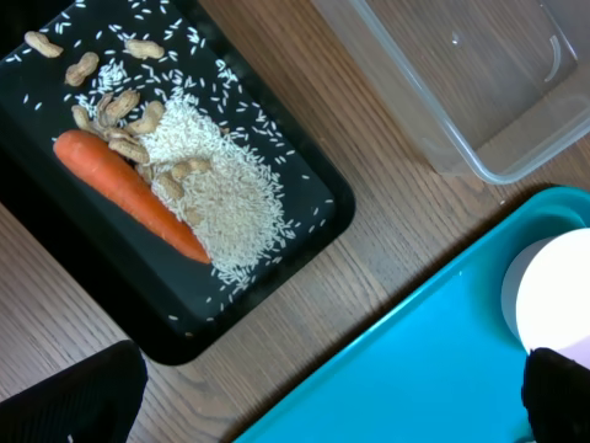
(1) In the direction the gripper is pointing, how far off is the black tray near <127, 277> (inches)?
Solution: Around 7.4 inches forward.
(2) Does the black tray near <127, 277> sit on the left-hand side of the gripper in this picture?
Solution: yes
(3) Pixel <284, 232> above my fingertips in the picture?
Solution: Yes.
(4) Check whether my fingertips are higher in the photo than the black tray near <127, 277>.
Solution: No.
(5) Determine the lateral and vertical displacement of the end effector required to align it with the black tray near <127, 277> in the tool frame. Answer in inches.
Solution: Shift 6.4 inches left and 4.0 inches down.
